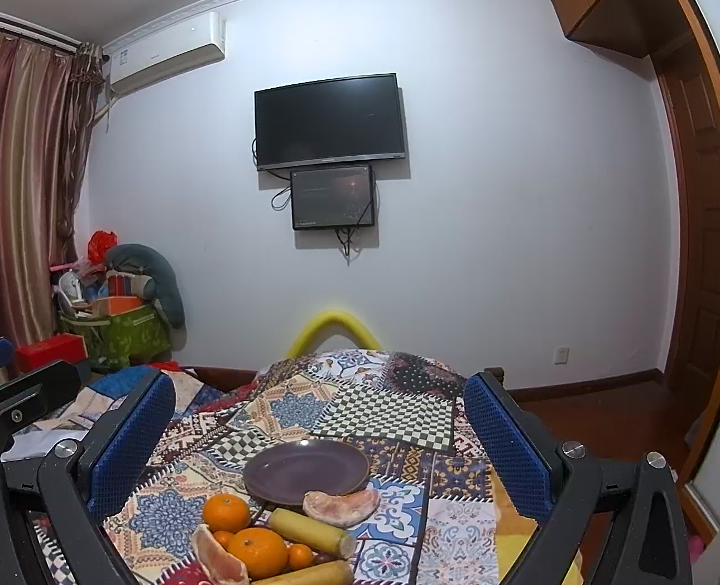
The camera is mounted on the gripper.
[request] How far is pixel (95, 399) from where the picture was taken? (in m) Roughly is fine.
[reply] Around 0.87 m
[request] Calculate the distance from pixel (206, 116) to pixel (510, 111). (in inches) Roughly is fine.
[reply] Around 64 in
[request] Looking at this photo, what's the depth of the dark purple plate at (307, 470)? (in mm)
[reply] Around 489 mm
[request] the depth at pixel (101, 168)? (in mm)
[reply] Around 1710 mm
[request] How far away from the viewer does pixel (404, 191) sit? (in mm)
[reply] Around 1580 mm
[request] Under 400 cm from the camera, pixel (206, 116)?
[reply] Yes
